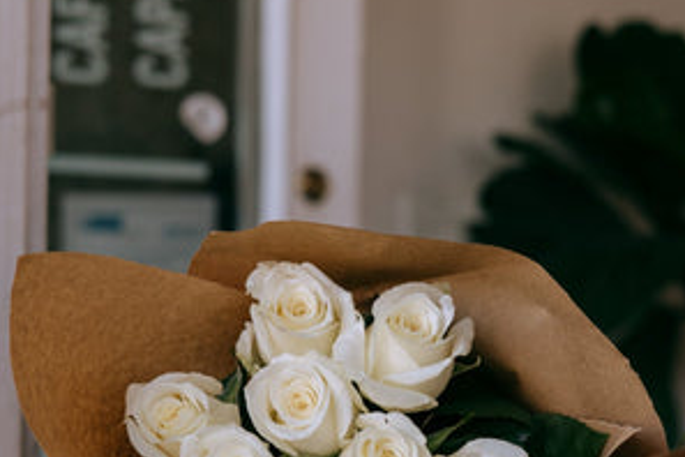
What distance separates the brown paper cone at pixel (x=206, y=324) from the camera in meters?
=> 1.25 meters.
